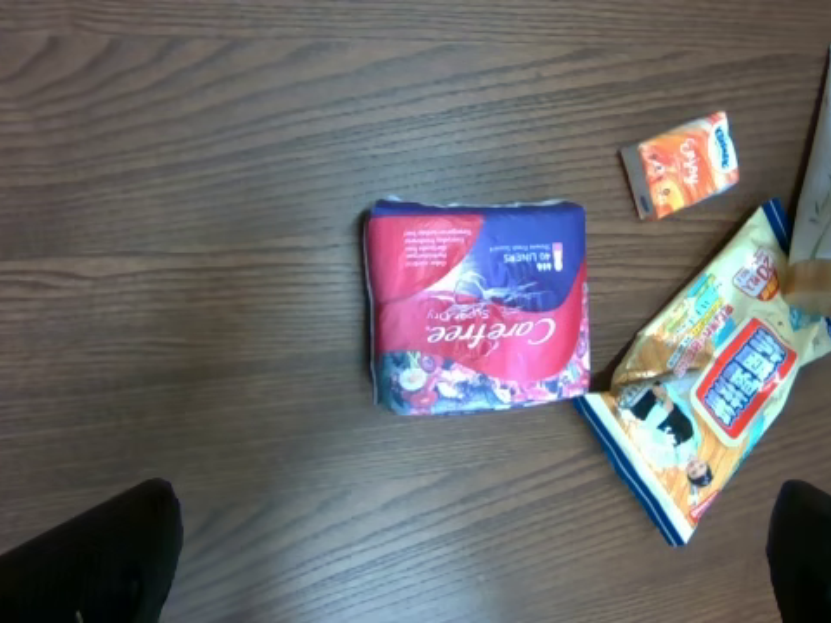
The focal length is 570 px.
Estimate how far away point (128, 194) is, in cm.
32.2
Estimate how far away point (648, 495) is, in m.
0.378
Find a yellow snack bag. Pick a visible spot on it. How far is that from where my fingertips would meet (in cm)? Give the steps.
Where the fingertips would meet: pixel (458, 511), depth ≈ 9.5 cm
Yellow snack bag: pixel (688, 409), depth ≈ 37.7 cm
Forward = object depth − fingertip depth = 37.7 − 9.5 = 28.2 cm
Right of the fingertips ≈ 15.1 cm
Down from the fingertips ≈ 3.1 cm
Distance = √(forward² + right² + down²) = √(28.2² + 15.1² + 3.1²) = 32.1 cm
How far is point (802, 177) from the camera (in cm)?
44.1
